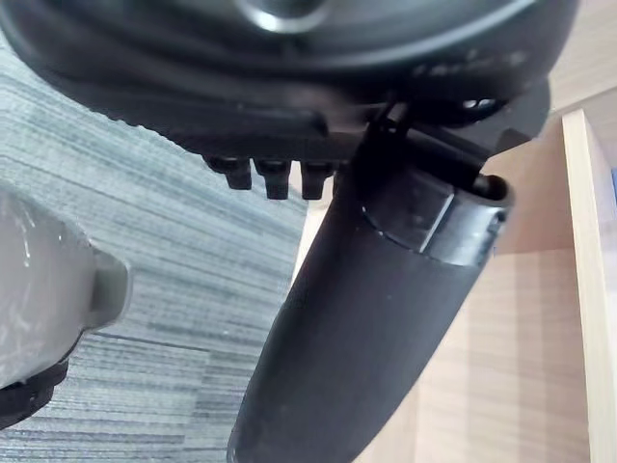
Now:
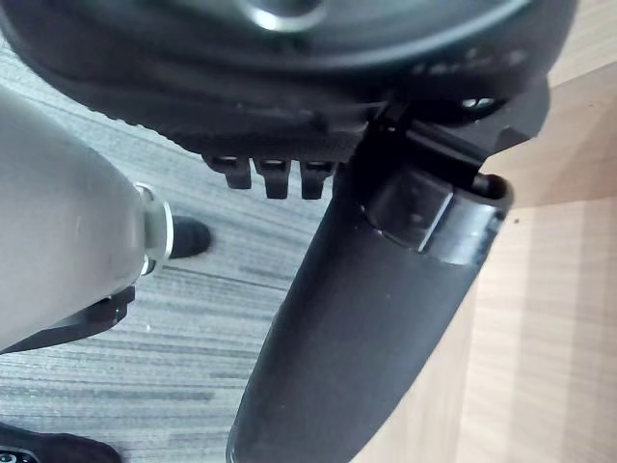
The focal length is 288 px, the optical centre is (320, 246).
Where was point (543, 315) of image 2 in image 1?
[486, 371]
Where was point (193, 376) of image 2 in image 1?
out of view
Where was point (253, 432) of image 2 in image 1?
on the gripper
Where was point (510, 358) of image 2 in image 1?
[458, 420]
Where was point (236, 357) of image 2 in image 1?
[133, 442]
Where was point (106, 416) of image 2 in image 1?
out of view
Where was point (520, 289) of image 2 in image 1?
[462, 343]
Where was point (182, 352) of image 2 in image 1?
[56, 439]
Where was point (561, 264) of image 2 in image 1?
[499, 317]
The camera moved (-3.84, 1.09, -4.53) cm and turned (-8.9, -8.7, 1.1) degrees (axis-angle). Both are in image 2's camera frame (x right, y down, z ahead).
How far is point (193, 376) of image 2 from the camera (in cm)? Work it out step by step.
Match in image 1: out of view, so can't triangulate
Estimated depth ≈ 48.8 cm
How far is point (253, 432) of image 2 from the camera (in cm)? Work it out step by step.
Match in image 1: it moves with the camera, so can't triangulate
Estimated depth ≈ 6.6 cm
